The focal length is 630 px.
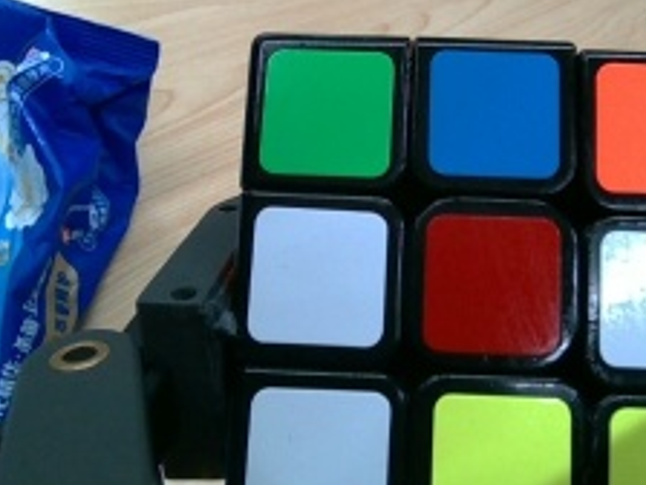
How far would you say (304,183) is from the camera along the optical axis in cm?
7.8

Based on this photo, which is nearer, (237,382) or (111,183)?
(237,382)

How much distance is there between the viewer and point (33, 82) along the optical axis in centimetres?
18.9

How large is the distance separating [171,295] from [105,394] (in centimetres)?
1.4

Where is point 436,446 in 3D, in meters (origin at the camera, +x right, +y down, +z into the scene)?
(0.013, 0.024, 0.072)

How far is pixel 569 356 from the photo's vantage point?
7.0 centimetres

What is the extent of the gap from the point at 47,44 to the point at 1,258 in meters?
0.06

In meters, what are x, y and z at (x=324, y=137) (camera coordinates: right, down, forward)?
(0.000, -0.013, 0.077)

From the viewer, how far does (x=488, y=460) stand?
0.07 m

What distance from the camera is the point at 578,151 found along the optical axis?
0.238 feet

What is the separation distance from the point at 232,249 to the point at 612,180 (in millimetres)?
50

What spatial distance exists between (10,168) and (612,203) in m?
0.18

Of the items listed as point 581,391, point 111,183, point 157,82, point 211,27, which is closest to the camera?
point 581,391

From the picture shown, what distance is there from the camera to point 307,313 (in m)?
0.08

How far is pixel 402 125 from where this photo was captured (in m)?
0.08

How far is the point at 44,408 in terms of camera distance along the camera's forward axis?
0.07m

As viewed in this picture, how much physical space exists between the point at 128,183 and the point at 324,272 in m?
0.17

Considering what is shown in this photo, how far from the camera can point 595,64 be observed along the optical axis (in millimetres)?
73

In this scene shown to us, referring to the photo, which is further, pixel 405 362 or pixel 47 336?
pixel 47 336

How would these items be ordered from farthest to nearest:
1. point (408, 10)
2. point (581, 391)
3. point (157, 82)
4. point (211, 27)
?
1. point (408, 10)
2. point (211, 27)
3. point (157, 82)
4. point (581, 391)

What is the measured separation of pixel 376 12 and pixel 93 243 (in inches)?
8.62

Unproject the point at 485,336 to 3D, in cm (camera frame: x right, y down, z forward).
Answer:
(1.9, 1.1, 7.2)
